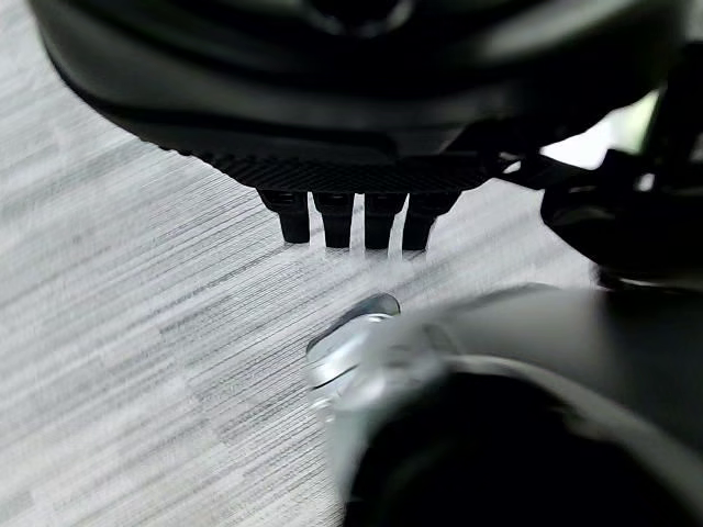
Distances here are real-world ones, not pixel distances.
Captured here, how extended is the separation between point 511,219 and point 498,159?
64.6 centimetres

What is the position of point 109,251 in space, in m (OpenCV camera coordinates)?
(-0.449, -0.044, 0.578)

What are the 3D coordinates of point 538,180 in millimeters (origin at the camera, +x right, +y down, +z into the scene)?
(65, -37, 127)

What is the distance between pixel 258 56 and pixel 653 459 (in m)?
0.223

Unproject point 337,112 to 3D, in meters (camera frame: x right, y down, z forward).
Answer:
(-0.005, -0.026, 0.052)

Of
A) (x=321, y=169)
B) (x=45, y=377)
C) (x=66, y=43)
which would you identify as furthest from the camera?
(x=45, y=377)

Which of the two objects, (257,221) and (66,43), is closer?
(66,43)

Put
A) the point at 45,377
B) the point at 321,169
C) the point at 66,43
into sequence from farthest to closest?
1. the point at 45,377
2. the point at 321,169
3. the point at 66,43

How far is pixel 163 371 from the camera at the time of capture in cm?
57.8

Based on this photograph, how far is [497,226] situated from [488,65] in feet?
2.128

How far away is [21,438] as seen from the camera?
0.547m

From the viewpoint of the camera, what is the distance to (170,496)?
0.566 m

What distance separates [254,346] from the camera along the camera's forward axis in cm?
59.8

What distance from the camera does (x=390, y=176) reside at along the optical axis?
0.071 meters

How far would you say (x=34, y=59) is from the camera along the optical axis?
57.3 cm

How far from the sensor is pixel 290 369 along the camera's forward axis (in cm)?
60.3

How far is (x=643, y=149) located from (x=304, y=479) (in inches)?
25.57

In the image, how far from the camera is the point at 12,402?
548 mm

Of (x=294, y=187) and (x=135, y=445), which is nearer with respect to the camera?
(x=294, y=187)

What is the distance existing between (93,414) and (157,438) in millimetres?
113

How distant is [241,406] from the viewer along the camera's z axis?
0.590 m

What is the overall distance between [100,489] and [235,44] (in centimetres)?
77.6

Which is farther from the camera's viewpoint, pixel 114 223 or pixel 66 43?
pixel 114 223
